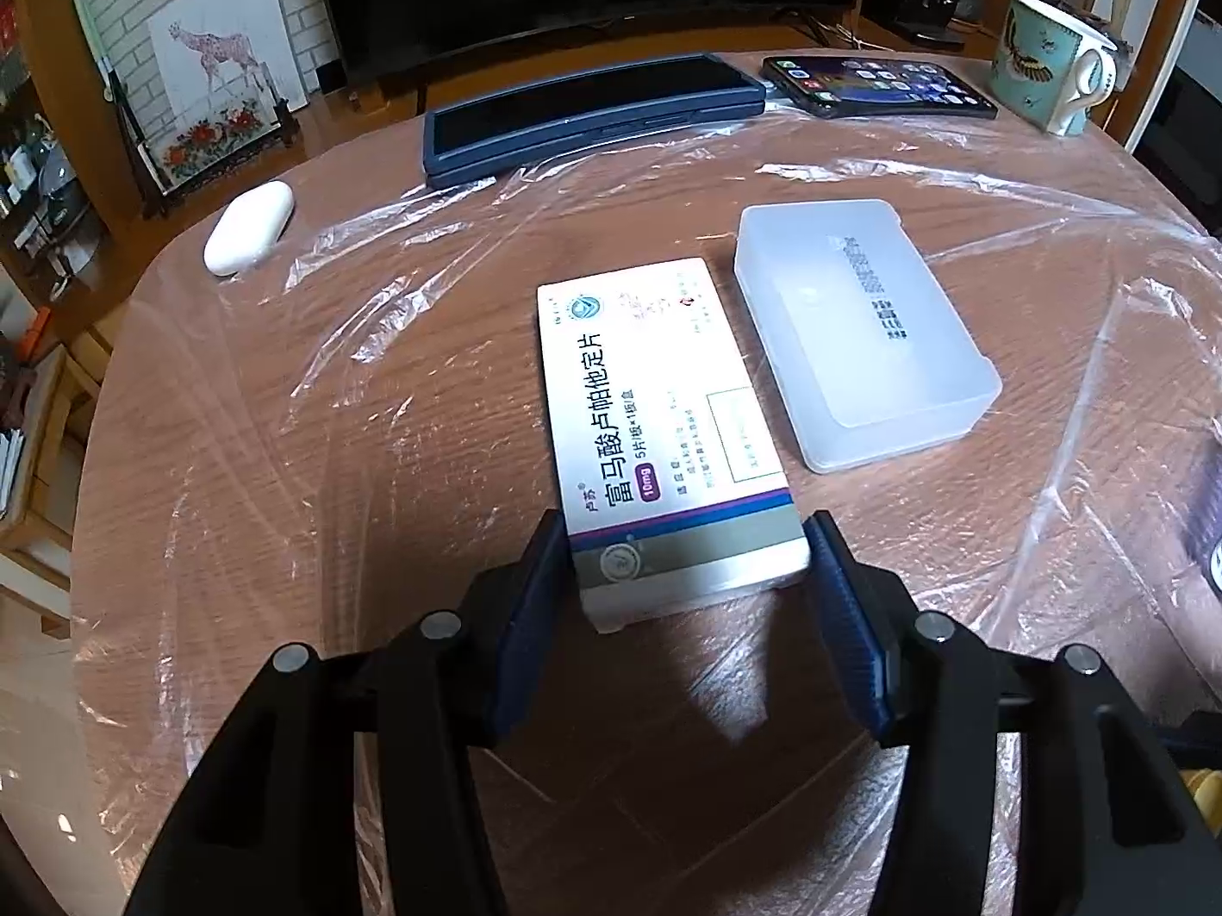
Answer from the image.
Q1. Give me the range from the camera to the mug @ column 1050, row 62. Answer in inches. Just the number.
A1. 8.9

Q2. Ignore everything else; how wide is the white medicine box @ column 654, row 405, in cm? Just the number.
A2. 4.8

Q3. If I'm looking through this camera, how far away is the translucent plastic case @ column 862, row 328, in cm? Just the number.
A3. 12.8

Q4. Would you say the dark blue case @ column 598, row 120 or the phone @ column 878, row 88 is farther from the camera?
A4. phone

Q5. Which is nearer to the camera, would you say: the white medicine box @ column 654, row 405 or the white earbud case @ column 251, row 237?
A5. white medicine box

